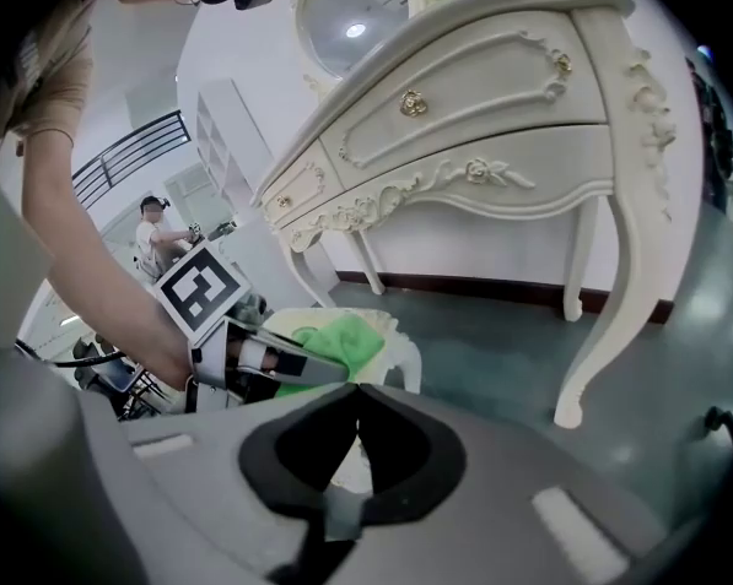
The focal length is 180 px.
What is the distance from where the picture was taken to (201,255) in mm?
121

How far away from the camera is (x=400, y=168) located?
9.74 inches

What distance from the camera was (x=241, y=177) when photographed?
1.424m

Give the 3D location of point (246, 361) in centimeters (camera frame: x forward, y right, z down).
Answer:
(13.8, -10.4, 6.0)

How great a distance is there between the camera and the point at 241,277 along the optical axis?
0.130 metres

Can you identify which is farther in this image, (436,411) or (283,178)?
(283,178)

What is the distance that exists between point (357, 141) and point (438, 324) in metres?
0.747

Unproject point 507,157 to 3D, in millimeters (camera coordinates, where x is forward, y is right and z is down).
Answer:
(143, 151, -142)

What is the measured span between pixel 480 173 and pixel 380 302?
3.144 feet

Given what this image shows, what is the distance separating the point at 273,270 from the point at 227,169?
38.66 inches

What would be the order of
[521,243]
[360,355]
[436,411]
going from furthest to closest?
[521,243], [360,355], [436,411]

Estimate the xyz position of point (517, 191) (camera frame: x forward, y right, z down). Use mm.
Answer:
(159, 169, -111)

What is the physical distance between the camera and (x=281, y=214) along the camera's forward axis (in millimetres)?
510

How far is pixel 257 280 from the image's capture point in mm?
1150

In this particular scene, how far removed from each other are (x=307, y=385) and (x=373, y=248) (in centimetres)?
97.7

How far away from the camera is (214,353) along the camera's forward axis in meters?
0.111

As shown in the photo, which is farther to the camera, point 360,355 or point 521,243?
point 521,243

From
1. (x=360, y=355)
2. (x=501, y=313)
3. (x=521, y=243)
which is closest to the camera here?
(x=360, y=355)

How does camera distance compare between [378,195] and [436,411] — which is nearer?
[436,411]

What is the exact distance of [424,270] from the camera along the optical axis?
92.7cm

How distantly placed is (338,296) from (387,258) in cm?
53.5

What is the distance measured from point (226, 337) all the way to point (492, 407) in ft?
2.202

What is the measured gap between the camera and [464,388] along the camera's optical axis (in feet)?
1.780
